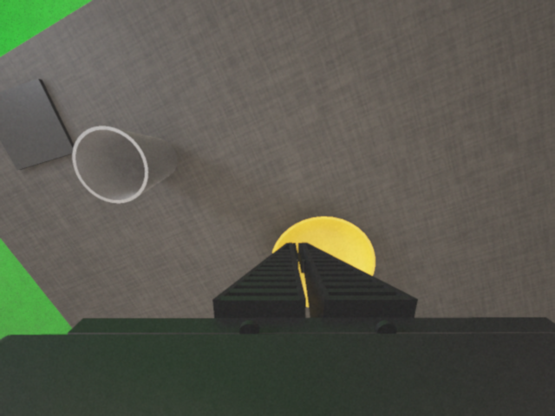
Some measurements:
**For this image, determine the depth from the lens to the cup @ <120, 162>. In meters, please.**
0.285 meters

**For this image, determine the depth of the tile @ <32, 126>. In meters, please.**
0.306 meters

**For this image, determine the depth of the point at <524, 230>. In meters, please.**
0.322 meters

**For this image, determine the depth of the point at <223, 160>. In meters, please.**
0.313 meters

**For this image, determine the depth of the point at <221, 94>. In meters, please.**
0.290 meters

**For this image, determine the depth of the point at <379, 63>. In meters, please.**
0.273 meters

